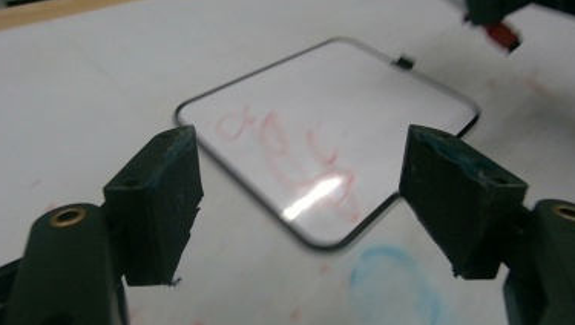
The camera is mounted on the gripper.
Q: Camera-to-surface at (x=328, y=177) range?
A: About 21.5 cm.
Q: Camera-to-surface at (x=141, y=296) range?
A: About 15.5 cm.
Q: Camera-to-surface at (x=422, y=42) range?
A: About 36.8 cm.
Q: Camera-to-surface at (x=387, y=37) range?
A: About 36.8 cm.
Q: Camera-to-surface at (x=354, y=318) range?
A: About 15.9 cm.
